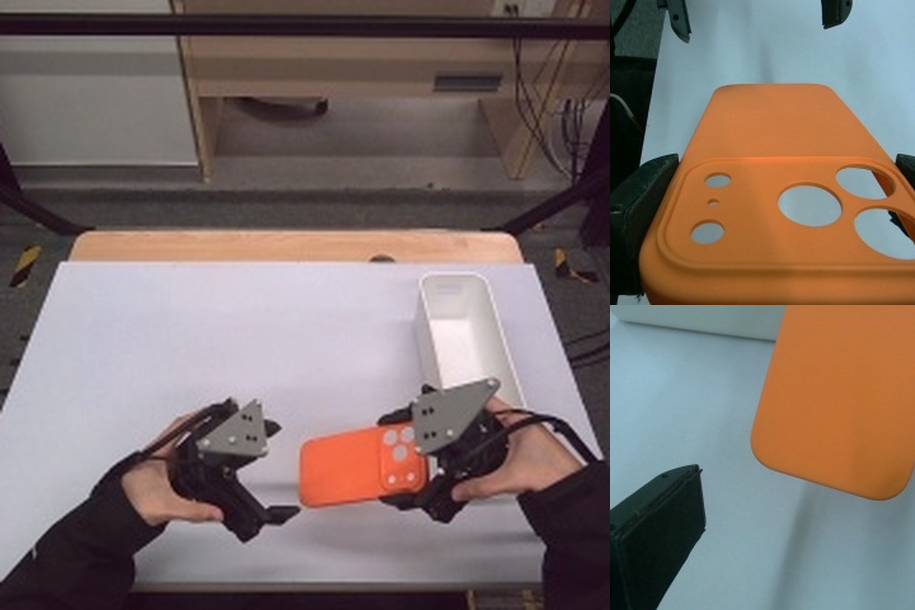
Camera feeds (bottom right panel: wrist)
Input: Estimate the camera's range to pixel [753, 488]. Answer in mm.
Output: 208
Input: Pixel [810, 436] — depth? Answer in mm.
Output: 122
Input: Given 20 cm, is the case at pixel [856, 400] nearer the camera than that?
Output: yes
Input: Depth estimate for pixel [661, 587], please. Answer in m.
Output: 0.072
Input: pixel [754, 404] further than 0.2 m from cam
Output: yes
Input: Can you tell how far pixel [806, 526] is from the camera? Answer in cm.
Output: 18.6
